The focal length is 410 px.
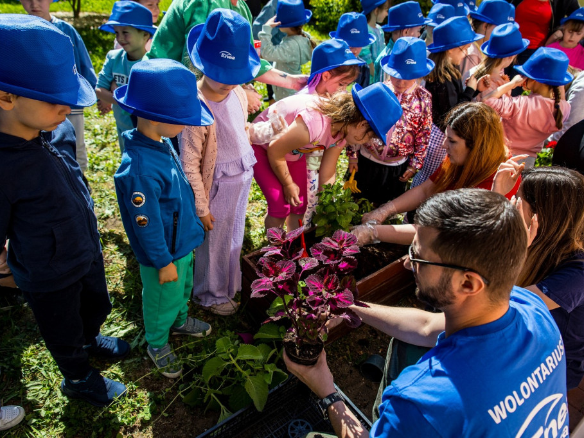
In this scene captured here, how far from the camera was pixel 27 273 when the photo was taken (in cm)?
202

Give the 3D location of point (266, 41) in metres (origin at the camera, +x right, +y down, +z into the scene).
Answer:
(-0.30, -2.07, 4.84)

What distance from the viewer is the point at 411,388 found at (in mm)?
1304

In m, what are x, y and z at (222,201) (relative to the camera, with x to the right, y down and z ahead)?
(-0.46, -0.12, 2.79)

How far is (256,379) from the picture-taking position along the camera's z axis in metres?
2.13

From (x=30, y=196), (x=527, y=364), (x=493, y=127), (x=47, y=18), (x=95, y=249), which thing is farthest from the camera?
(x=47, y=18)

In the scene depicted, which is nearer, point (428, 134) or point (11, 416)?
point (11, 416)

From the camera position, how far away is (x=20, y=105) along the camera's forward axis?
172cm

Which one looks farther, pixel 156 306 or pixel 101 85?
pixel 101 85

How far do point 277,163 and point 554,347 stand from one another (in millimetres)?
1987

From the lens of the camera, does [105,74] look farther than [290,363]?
Yes

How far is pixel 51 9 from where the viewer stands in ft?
35.3

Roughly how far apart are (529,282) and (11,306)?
338 cm

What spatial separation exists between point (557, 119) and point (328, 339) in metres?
2.76

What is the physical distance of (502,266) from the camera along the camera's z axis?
1.36 meters

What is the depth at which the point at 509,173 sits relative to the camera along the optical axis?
2481 millimetres

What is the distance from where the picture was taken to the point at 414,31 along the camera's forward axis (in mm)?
4829

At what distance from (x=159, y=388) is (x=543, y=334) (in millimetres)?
2193

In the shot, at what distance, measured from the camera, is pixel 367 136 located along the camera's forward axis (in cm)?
278

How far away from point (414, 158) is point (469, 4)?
14.6ft

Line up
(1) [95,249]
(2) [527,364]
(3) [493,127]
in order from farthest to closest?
(3) [493,127], (1) [95,249], (2) [527,364]

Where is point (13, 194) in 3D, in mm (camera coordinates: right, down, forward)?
(-1202, -107, 1805)

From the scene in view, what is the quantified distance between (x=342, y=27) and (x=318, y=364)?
385 cm
